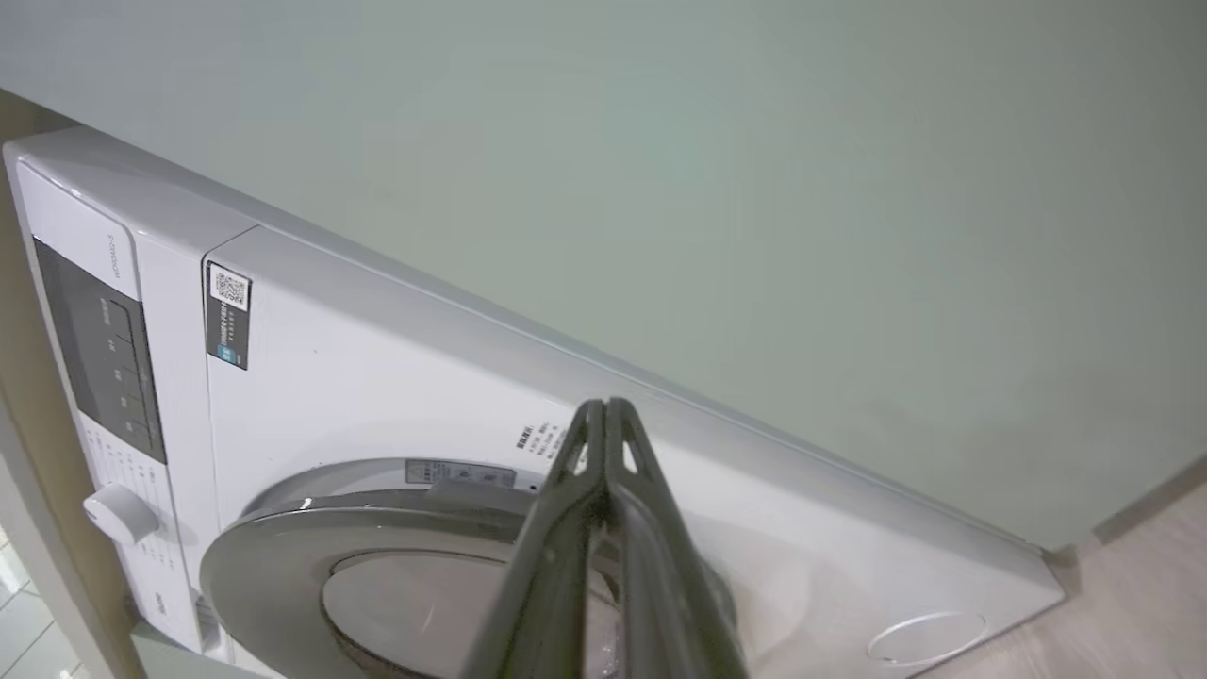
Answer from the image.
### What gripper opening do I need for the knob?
Just about 5.6 cm.

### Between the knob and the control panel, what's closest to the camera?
It looks like the control panel is nearer.

